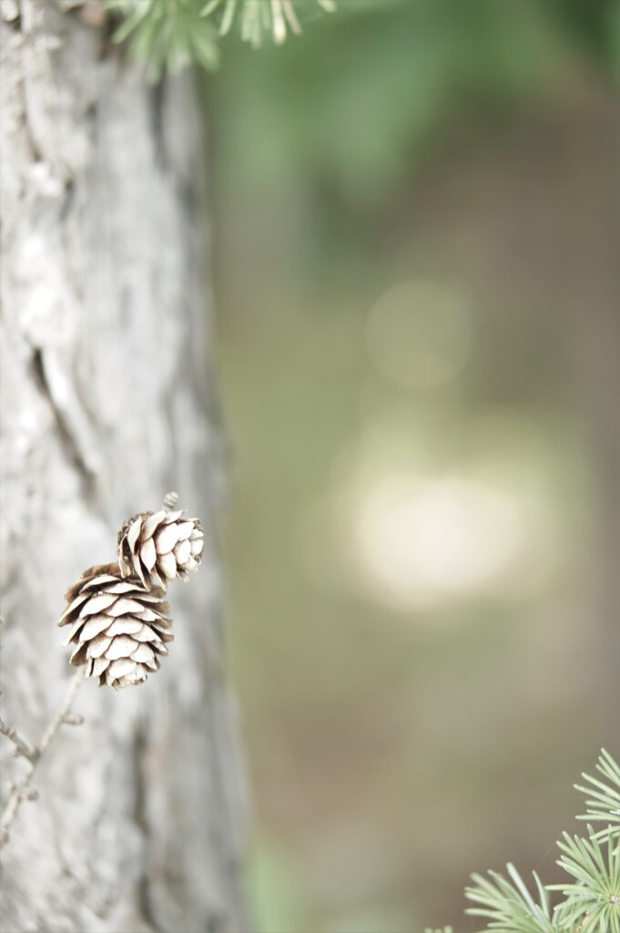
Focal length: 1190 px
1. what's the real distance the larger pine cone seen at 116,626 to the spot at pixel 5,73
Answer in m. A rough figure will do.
0.15 m.
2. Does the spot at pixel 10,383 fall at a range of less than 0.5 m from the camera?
Yes.
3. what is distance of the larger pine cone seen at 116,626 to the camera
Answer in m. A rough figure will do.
0.25 m.
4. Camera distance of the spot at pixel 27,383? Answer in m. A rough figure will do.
0.32 m.
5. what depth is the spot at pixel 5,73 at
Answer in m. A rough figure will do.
0.31 m.
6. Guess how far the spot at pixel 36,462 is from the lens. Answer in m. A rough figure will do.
0.33 m.
